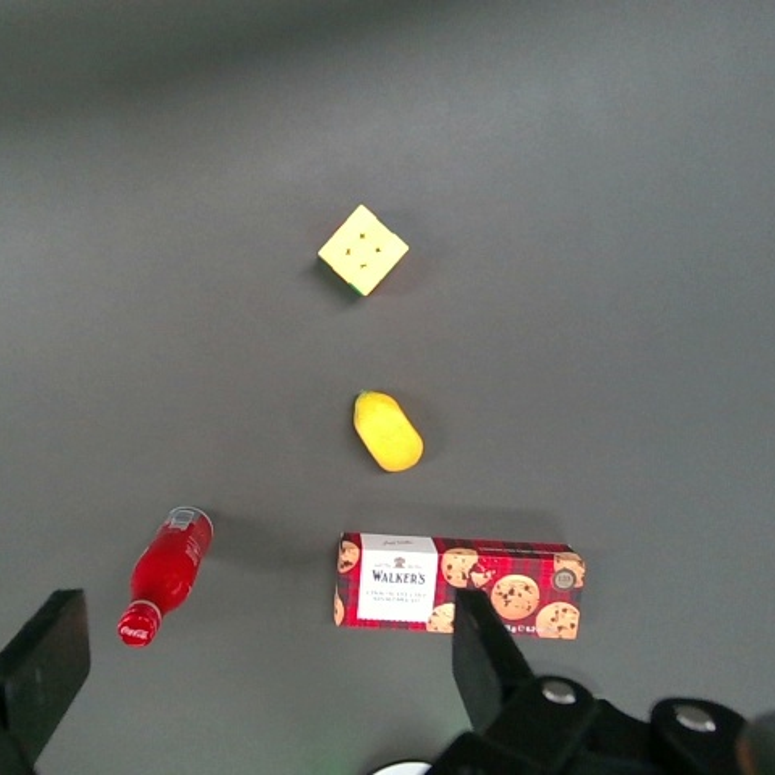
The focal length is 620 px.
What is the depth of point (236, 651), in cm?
66.7
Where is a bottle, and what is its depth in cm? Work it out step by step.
Location: (168, 565)
Edges: (136, 563), (190, 590)
Apparent size = sqrt((190 - 136)^2 + (590 - 563)^2) = 60 px
Real size ≈ 5.1 cm
Distance from the camera = focal length * real size / apparent size = 620 * 5.1 / 60 = 52.7 cm
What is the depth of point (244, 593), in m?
0.66
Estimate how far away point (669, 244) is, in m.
0.59
